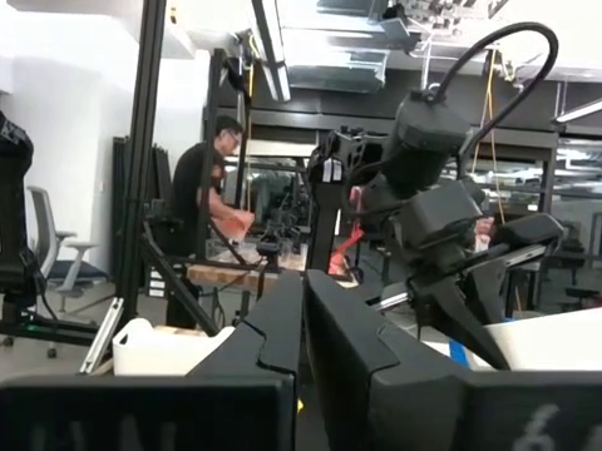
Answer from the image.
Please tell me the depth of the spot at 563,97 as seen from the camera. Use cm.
502.3 cm
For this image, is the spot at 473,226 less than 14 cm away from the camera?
no
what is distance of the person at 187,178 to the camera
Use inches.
92.4 in
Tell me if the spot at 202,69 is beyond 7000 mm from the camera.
no
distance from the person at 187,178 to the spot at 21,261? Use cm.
155.8 cm
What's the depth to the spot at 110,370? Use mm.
726 mm
